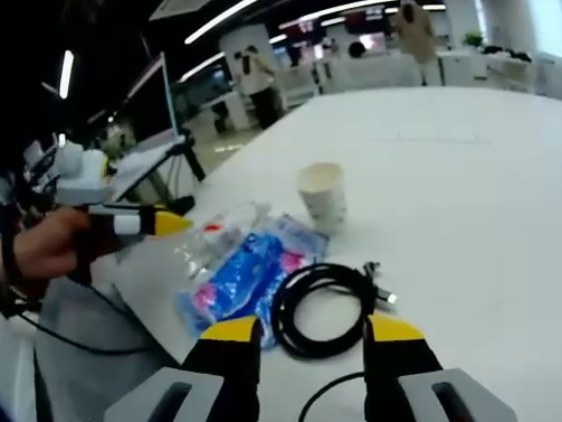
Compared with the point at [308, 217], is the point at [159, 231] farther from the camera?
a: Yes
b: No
b
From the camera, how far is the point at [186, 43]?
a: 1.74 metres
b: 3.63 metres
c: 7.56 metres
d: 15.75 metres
b
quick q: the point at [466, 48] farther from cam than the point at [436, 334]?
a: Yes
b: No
a
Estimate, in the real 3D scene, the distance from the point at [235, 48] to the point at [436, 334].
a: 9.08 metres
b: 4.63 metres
b
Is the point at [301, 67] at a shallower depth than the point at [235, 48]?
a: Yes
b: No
a
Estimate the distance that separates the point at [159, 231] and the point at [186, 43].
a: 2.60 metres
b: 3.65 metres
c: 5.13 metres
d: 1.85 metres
c
